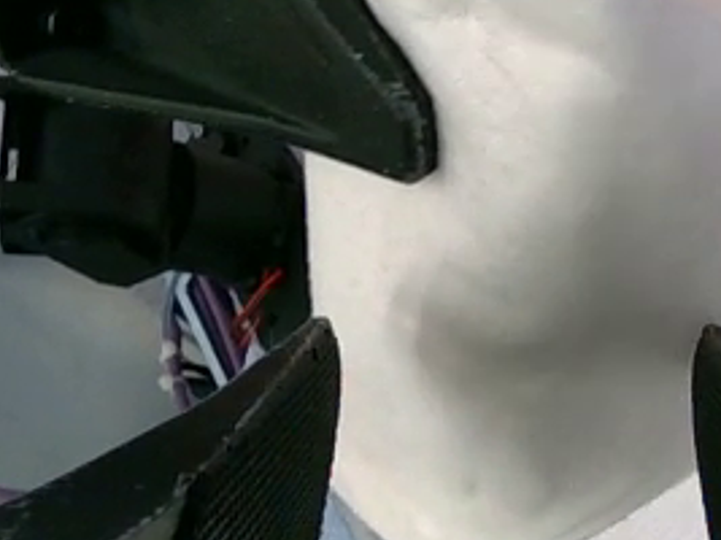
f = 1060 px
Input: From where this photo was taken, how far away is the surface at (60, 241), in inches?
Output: 18.3in from the camera.
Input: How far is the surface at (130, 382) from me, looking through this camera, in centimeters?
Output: Estimated at 65.3cm.
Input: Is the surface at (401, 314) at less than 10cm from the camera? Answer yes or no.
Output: No.
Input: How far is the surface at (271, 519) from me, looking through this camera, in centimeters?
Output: Roughly 11.5cm from the viewpoint.
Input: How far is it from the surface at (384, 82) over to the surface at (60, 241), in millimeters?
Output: Best guess: 353mm.
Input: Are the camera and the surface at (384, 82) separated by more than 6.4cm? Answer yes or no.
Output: Yes.
